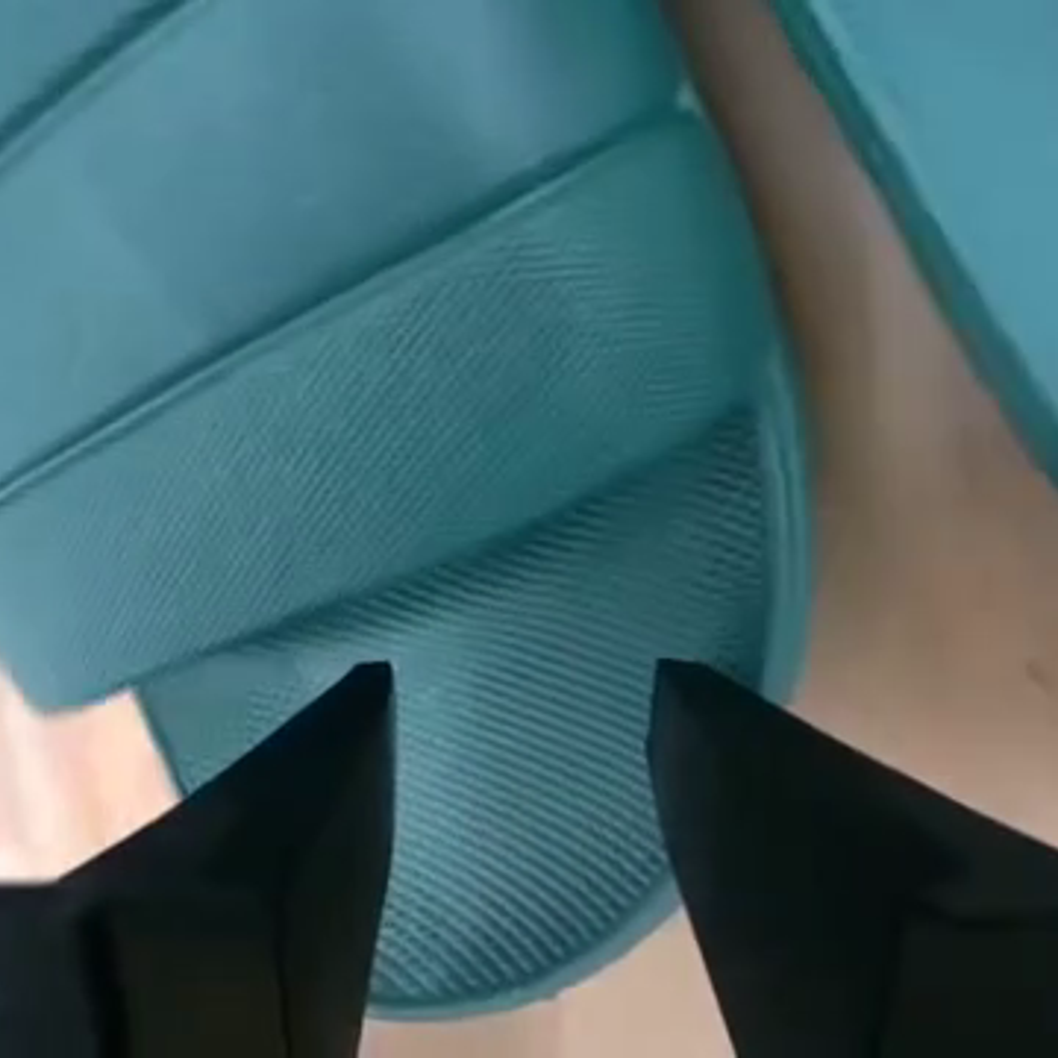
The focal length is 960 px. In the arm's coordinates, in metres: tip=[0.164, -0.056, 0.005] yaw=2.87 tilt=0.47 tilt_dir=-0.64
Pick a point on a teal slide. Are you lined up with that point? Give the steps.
Teal slide: pixel (374, 442)
Going straight down, the gripper lands at: (558, 677)
Error right in the picture ≈ -0.018 m
Error up in the picture ≈ 0.030 m
Picture right, in the arm's axes = (cos(yaw), sin(yaw)) = (cos(2.87), sin(2.87)) = (-0.963, 0.268)
Picture up, in the arm's axes = (-sin(yaw), cos(yaw)) = (-0.268, -0.963)
Move = error right × picture right + error up × picture up = -0.018 × (-0.963, 0.268) + 0.030 × (-0.268, -0.963) = (0.009, -0.034) m
New position = tip + move = (0.164, -0.056) + (0.009, -0.034) = (0.173, -0.090) m
Length of the move = √(0.009² + (-0.034)²) = 0.035 m
Lined up (within 0.02 m)? 0.035 ≥ 0.02, so no
